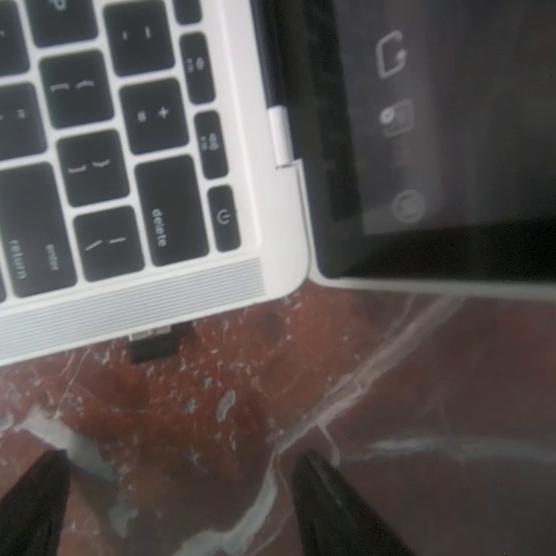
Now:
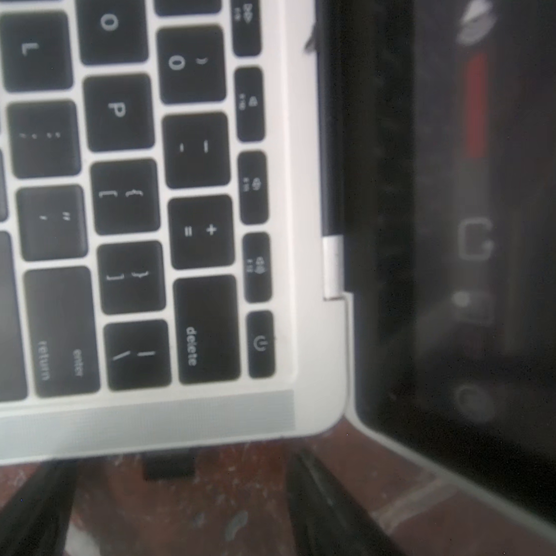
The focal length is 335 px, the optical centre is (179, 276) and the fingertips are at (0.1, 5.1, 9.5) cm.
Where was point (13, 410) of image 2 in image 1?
out of view
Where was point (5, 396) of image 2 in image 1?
out of view
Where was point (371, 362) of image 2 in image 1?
[325, 216]
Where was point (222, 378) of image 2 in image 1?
[192, 255]
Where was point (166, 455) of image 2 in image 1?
[150, 336]
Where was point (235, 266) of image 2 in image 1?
[190, 145]
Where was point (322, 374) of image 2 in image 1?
[284, 238]
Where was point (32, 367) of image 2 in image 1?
[7, 268]
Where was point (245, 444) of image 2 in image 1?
[224, 322]
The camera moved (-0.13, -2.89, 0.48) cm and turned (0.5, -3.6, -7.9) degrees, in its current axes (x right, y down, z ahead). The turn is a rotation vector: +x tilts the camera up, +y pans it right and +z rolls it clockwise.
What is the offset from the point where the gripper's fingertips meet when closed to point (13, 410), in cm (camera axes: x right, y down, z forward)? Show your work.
Same point in image 1: out of view, so can't triangulate
Depth ~ 8.7 cm
Right of the camera ~ -4.3 cm
Down from the camera ~ 3.3 cm
Offset = (right, down, depth) - fingertips = (-4.3, 3.3, 8.7) - (0.1, 5.1, 9.5) = (-4.4, -1.8, -0.8) cm
Between the fingers? no
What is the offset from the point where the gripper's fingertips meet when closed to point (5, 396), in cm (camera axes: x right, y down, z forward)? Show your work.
Same point in image 1: out of view, so can't triangulate
Depth ~ 8.7 cm
Right of the camera ~ -4.5 cm
Down from the camera ~ 2.9 cm
Offset = (right, down, depth) - fingertips = (-4.5, 2.9, 8.7) - (0.1, 5.1, 9.5) = (-4.6, -2.2, -0.8) cm
Between the fingers? no
